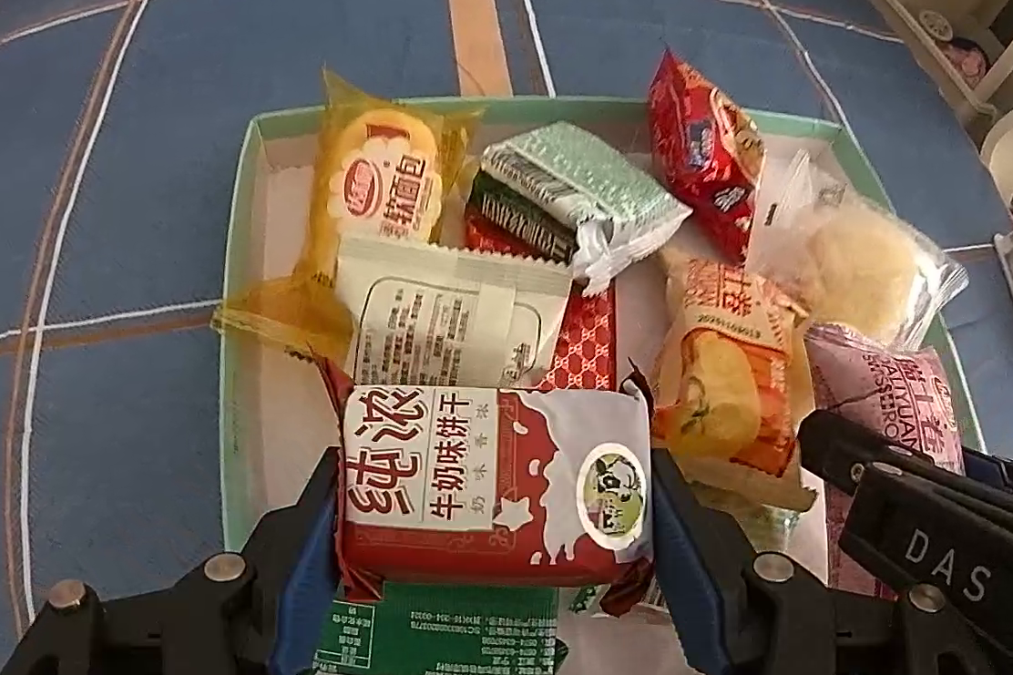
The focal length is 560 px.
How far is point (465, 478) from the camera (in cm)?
10.2
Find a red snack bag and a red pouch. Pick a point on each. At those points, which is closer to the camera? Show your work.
Red snack bag: at (705, 140), depth: about 18.8 cm
Red pouch: at (457, 485), depth: about 10.1 cm
Comparison: 10.1 < 18.8
Answer: red pouch
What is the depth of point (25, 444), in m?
0.156
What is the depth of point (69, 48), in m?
0.241
